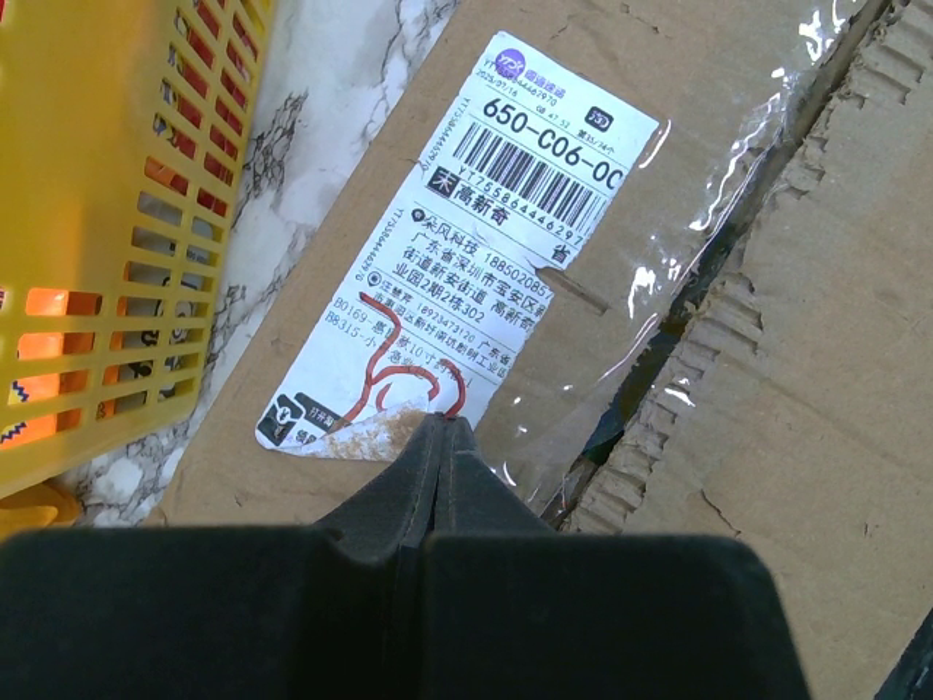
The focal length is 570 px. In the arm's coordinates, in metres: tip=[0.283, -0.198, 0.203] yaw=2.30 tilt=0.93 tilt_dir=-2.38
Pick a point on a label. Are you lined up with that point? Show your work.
Label: pixel (432, 314)
Spot straight below the gripper: (446, 428)
Gap right in the picture ≈ -0.003 m
Gap up in the picture ≈ 0.030 m
Picture right, in the arm's axes = (cos(yaw), sin(yaw)) = (cos(2.30), sin(2.30)) = (-0.666, 0.746)
Picture up, in the arm's axes = (-sin(yaw), cos(yaw)) = (-0.746, -0.666)
Move = gap right × picture right + gap up × picture up = -0.003 × (-0.666, 0.746) + 0.030 × (-0.746, -0.666) = (-0.020, -0.022) m
New position = tip + move = (0.283, -0.198) + (-0.020, -0.022) = (0.263, -0.220) m
Length of the move = √((-0.020)² + (-0.022)²) = 0.030 m
Lined up (within 0.02 m)? 0.030 ≥ 0.02, so no
